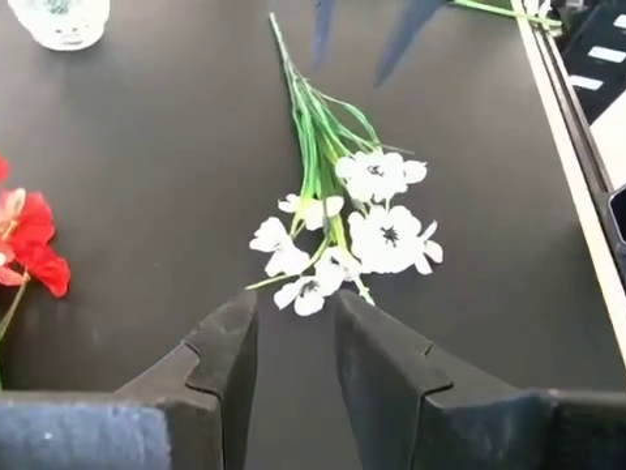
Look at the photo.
Point to any white blossoms. <356, 235>
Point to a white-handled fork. can't see any white-handled fork
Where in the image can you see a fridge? no fridge visible
